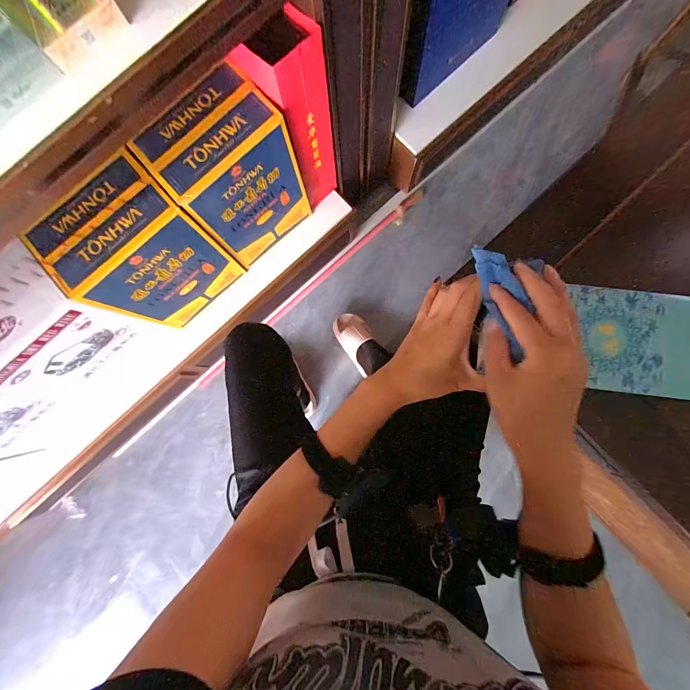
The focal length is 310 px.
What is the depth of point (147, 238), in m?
0.609
